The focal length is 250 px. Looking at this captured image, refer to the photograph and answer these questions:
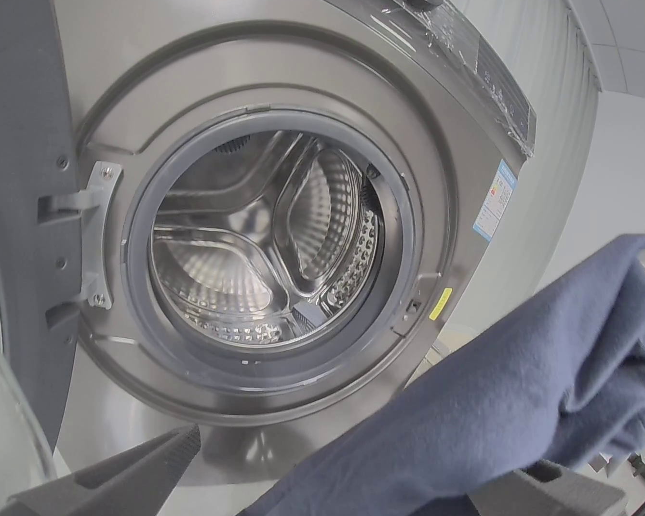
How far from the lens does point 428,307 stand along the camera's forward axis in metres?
0.360

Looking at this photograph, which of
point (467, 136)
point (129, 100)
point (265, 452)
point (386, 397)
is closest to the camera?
point (129, 100)

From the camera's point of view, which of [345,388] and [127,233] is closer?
[127,233]

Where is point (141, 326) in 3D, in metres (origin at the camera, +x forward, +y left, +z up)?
(0.207, 0.181, -0.063)

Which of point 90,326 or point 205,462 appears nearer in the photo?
point 90,326

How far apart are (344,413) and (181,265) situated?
432mm

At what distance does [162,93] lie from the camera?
0.529 ft

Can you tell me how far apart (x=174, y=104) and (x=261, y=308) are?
49.1cm

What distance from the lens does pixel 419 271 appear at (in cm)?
33.5

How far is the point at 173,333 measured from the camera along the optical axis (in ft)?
0.808

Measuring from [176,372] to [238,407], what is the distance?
0.103 m

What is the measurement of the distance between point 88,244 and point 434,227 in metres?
0.376

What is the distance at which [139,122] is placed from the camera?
16.1cm

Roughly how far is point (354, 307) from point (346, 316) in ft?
0.062

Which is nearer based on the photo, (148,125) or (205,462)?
(148,125)

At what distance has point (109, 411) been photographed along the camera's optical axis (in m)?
0.207

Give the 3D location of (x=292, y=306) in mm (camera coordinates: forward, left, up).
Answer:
(597, 72, -118)

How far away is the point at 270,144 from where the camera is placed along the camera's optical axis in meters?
0.481

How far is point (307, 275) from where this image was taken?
613 millimetres

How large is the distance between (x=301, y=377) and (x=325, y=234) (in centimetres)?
35.7

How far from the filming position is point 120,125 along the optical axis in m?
0.155

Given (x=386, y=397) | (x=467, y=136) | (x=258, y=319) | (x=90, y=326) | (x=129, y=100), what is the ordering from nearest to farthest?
(x=129, y=100)
(x=90, y=326)
(x=467, y=136)
(x=386, y=397)
(x=258, y=319)

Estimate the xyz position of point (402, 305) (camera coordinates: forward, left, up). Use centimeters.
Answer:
(34.2, -11.4, -6.6)
